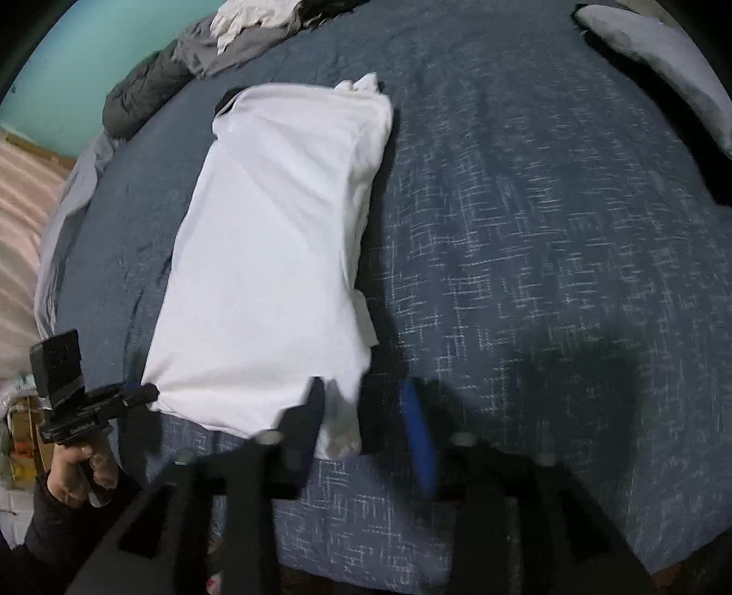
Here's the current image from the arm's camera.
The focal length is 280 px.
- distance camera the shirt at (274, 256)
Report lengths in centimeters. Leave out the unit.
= 18.7
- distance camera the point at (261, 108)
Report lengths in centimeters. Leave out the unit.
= 24.8
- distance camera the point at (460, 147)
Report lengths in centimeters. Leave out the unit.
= 17.6
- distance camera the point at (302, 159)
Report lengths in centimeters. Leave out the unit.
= 20.2
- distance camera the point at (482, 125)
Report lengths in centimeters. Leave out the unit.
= 17.4
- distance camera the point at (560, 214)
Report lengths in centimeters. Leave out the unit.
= 13.9
